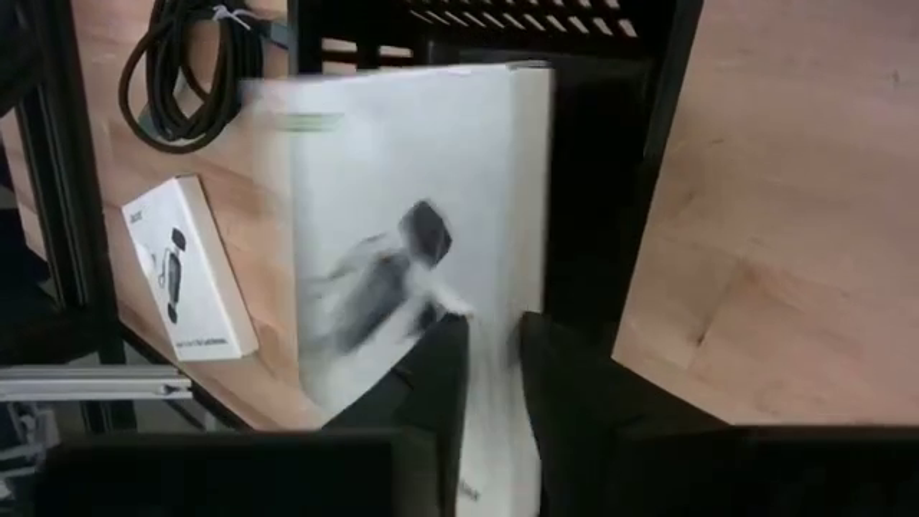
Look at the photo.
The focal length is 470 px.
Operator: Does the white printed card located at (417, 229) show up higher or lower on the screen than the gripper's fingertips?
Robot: higher
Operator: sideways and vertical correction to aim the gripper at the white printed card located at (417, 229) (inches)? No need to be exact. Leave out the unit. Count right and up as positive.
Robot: (-1, 1)
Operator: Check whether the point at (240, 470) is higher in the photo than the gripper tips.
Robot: no
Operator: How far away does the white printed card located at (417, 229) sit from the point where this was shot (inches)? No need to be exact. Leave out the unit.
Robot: 4
